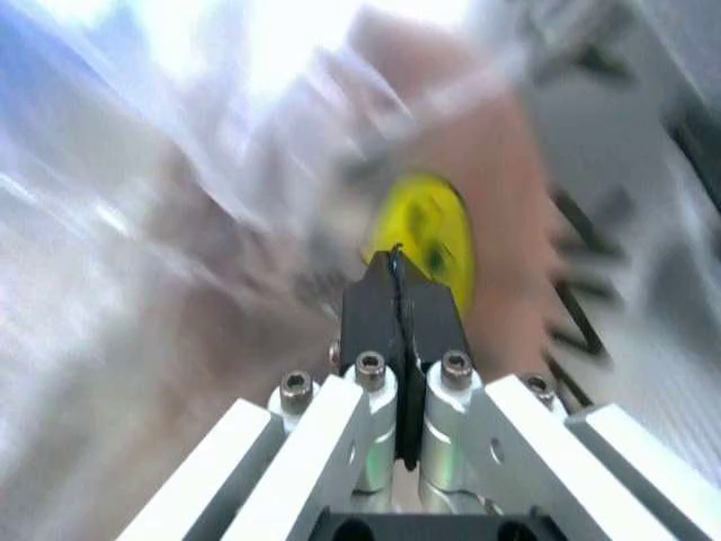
> camera to the point at (503, 471) distance pls
Options: 1.6 inches | 0.9 inches | 2.9 inches | 5.1 inches
2.9 inches
> i need the depth for the point at (203, 462)
Options: 2.7 inches | 1.4 inches
2.7 inches
> From this vantage point, how far off is the point at (598, 440)?
Options: 9.7 inches | 18.1 inches | 2.8 inches | 5.2 inches
2.8 inches
> How far is the point at (336, 408) from where the picture was taken?
Options: 2.9 inches | 1.8 inches
2.9 inches
> Range to the point at (217, 487)?
Options: 3.9 inches | 2.5 inches
2.5 inches
